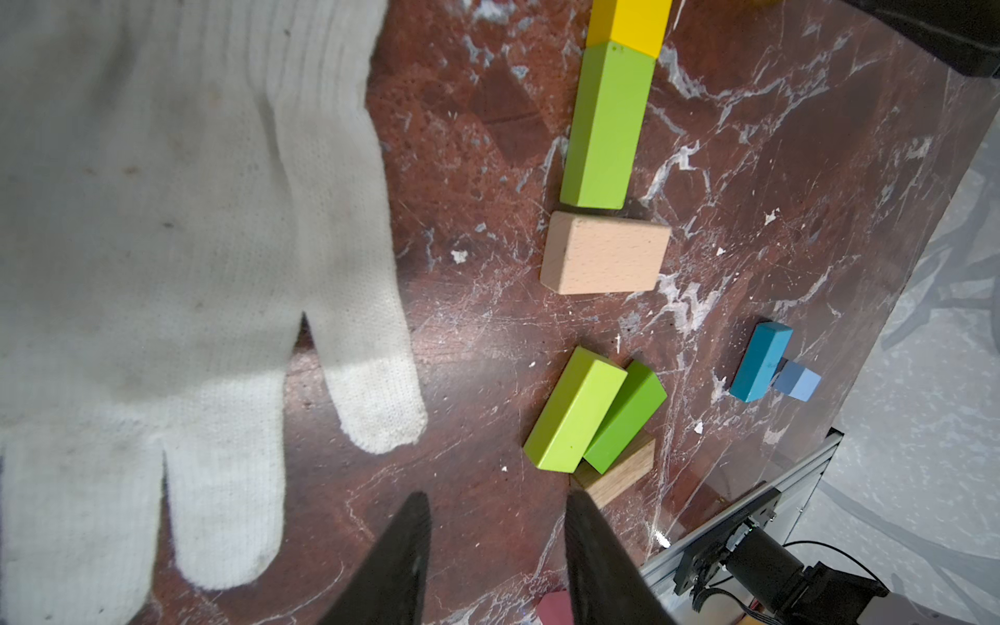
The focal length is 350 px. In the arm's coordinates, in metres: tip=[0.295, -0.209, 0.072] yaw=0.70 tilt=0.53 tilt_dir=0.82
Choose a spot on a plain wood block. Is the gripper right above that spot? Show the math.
Plain wood block: pixel (602, 252)
Going straight down, the gripper lands at: (424, 389)
Gap right in the picture ≈ 0.075 m
Gap up in the picture ≈ 0.048 m
Picture right, in the arm's axes = (cos(yaw), sin(yaw)) = (cos(0.70), sin(0.70)) = (0.765, 0.644)
Picture up, in the arm's axes = (-sin(yaw), cos(yaw)) = (-0.644, 0.765)
Move = gap right × picture right + gap up × picture up = 0.075 × (0.765, 0.644) + 0.048 × (-0.644, 0.765) = (0.026, 0.085) m
Goal = tip + move = (0.295, -0.209) + (0.026, 0.085) = (0.321, -0.124) m
Distance to move = √(0.026² + 0.085²) = 0.089 m
Lined up (within 0.02 m)? 0.089 ≥ 0.02, so no
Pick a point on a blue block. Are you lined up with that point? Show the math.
Blue block: pixel (772, 335)
Going straight down, the gripper lands at: (424, 389)
Gap right in the picture ≈ 0.264 m
Gap up in the picture ≈ -0.037 m (measured in the arm's xy plane; from this camera angle, the point appears above the landing spot)
Picture right, in the arm's axes = (cos(yaw), sin(yaw)) = (cos(0.70), sin(0.70)) = (0.765, 0.644)
Picture up, in the arm's axes = (-sin(yaw), cos(yaw)) = (-0.644, 0.765)
Move = gap right × picture right + gap up × picture up = 0.264 × (0.765, 0.644) + (-0.037) × (-0.644, 0.765) = (0.226, 0.142) m
Goal = tip + move = (0.295, -0.209) + (0.226, 0.142) = (0.521, -0.067) m
Distance to move = √(0.226² + 0.142²) = 0.267 m
Lined up (within 0.02 m)? 0.267 ≥ 0.02, so no
